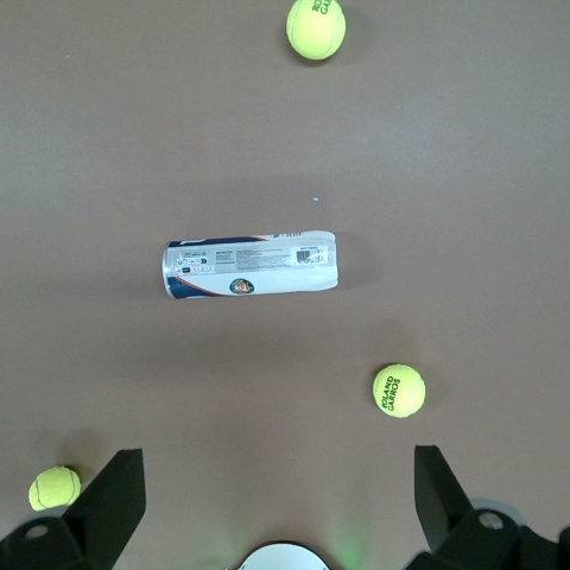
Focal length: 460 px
Q1. How far would the fingers have to move in a straight line to touch the can at x=296, y=261?
A1. Roughly 15.5 inches.

